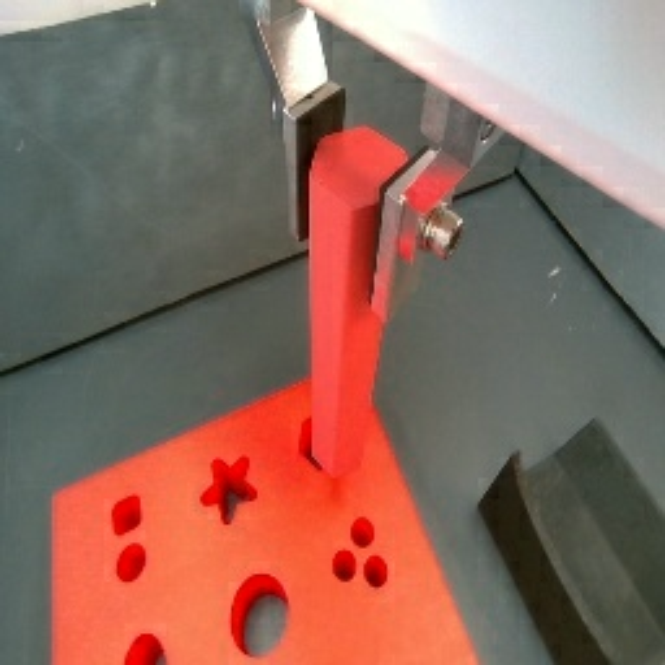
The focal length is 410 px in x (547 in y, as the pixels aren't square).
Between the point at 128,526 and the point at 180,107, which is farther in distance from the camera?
the point at 180,107

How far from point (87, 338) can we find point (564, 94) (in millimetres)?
430

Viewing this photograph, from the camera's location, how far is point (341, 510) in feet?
0.90

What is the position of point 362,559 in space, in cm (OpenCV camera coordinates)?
(2.4, 10.8, 26.0)

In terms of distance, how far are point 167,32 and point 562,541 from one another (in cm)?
47.3

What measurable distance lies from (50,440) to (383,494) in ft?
0.94

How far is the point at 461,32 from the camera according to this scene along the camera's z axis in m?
0.07

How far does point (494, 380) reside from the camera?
1.248 feet

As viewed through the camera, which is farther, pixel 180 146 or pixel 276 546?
pixel 180 146

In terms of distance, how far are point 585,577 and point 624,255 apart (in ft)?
0.89

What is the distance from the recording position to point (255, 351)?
1.291 ft

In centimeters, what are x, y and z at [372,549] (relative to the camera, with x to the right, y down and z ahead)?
(3.1, 10.4, 26.4)

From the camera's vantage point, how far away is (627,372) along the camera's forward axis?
0.38m

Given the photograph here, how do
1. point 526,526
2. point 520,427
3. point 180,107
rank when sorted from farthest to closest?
point 180,107 > point 520,427 > point 526,526

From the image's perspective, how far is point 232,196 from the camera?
0.41m

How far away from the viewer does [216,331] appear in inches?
15.93

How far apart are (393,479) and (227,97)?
1.027ft

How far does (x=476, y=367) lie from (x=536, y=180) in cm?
23.3

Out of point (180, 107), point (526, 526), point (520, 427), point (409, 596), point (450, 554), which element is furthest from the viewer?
point (180, 107)

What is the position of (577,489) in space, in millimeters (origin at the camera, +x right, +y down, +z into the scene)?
(203, 93, 324)

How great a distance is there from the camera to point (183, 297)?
0.41m

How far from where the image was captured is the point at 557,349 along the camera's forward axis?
0.40 metres

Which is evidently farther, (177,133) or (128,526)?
(177,133)
